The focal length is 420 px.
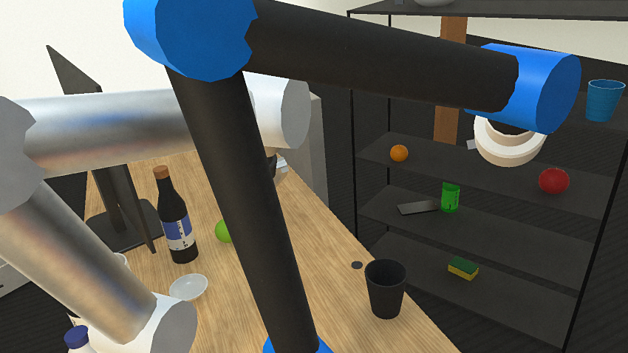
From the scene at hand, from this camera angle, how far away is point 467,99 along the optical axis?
366mm

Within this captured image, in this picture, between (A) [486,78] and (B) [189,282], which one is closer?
(A) [486,78]

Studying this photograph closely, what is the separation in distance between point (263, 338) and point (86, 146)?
517 mm

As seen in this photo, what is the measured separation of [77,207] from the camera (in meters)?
2.53

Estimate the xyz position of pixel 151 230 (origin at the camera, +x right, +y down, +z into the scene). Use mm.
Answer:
(-412, 136, 1066)

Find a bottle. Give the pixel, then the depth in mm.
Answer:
(174, 218), 896 mm

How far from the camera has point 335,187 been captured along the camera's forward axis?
98.57 inches

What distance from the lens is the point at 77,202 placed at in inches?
101.87

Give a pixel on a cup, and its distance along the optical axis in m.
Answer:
(386, 295), 0.727 m

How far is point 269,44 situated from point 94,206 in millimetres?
1110

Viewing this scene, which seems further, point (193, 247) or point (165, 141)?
point (193, 247)

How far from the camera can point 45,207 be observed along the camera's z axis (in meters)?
0.36

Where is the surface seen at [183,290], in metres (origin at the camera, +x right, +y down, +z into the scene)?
(-0.271, 0.238, 0.871)

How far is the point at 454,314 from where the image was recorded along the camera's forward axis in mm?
1594

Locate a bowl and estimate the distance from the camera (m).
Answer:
(188,286), 0.880 m

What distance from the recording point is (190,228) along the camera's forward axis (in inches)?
37.05

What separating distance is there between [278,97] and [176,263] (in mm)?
632

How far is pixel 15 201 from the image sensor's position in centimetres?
32.2

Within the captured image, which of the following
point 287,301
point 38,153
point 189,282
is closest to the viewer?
point 38,153

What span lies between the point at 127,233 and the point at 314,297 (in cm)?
53.4
